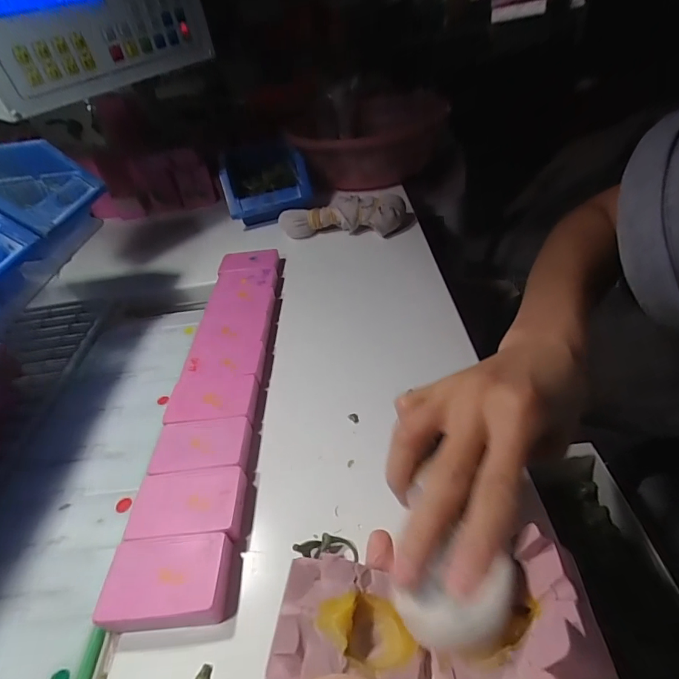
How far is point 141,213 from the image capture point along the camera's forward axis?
0.717 metres

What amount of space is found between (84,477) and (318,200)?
0.464 metres

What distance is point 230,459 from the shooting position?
29.3 cm

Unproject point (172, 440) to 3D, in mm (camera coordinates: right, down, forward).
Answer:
(-126, 76, 312)

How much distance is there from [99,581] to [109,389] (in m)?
0.179

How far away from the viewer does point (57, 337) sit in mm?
466

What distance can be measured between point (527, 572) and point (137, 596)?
8.07 inches

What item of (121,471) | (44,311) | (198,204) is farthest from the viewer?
(198,204)

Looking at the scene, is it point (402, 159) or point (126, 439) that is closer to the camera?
point (126, 439)

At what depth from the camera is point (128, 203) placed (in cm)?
69.8

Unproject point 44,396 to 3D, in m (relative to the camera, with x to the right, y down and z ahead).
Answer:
(-0.283, 0.054, 0.394)

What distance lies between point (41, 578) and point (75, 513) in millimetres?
42

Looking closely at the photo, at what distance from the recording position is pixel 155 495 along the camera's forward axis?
27.7 cm

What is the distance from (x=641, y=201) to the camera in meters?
0.244

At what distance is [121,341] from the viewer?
434 millimetres

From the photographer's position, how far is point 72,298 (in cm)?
53.6

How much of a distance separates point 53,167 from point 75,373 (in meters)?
0.205

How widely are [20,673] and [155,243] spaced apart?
1.756 feet

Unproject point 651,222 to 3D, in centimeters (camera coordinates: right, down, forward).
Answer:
(18.2, -6.8, 24.0)

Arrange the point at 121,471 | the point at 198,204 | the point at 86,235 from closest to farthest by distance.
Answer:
1. the point at 121,471
2. the point at 86,235
3. the point at 198,204

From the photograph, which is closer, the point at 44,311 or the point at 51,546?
the point at 51,546

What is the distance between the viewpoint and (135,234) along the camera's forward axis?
0.637m

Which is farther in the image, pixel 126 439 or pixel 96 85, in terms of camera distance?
pixel 96 85
